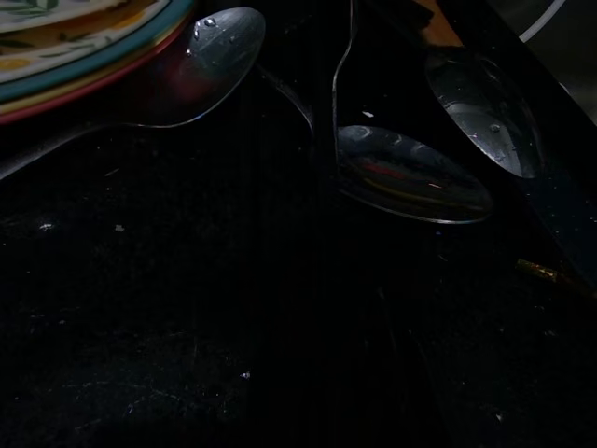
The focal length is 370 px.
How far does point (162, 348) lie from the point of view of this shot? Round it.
About 4 in.
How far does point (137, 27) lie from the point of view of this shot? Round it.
About 5 in.
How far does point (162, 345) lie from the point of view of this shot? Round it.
About 4 in.
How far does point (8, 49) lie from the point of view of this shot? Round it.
About 4 in.
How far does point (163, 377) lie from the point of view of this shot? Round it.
About 4 in.
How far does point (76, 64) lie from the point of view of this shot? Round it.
About 5 in.
